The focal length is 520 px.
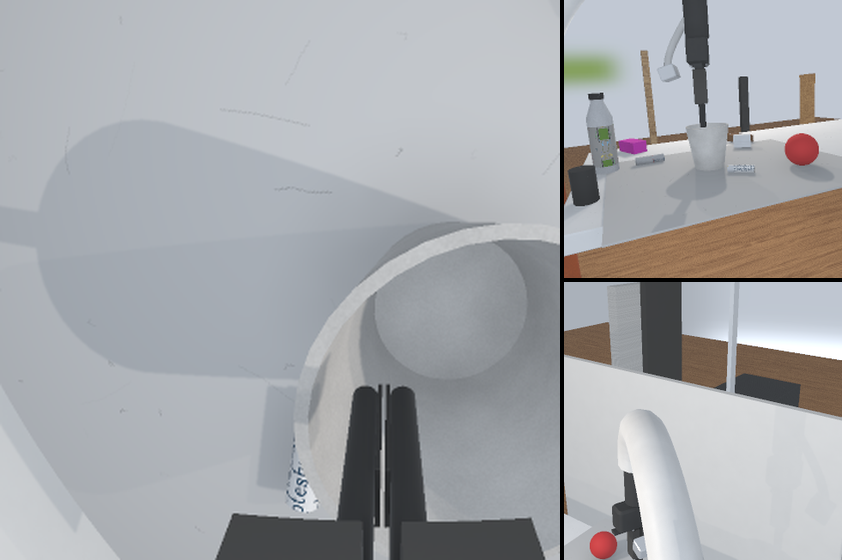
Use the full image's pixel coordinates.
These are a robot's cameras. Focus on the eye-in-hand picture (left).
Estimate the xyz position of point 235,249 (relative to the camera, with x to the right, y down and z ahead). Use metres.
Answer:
(-0.016, -0.011, 0.188)

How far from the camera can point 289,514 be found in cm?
21.7

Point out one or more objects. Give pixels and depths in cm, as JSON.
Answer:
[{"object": "cup", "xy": [502, 377], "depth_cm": 16.9}]

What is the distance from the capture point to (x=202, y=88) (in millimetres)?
175

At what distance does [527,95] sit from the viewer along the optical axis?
155 mm

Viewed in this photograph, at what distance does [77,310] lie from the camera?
0.21 m

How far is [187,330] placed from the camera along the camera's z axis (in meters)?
0.20

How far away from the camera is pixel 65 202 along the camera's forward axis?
7.73 inches

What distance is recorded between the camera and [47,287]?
0.21m

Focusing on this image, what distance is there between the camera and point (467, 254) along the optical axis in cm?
16.9

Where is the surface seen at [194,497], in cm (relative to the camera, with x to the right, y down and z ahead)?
(-4.2, 9.9, 22.4)
